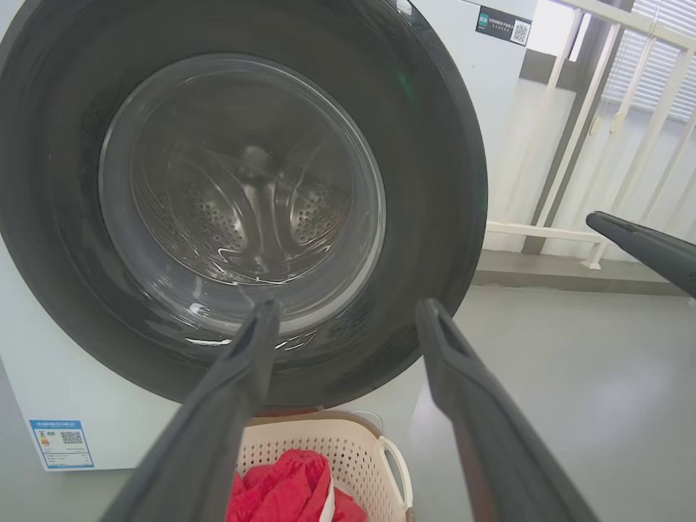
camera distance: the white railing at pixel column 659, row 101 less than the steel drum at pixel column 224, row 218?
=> no
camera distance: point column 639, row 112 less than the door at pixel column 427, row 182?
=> no
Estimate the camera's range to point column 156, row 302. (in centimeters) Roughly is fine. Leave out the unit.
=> 42
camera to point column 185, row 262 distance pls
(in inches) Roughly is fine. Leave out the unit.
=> 18
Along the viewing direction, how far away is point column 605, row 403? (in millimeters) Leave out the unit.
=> 871
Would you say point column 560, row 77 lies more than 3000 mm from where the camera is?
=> no
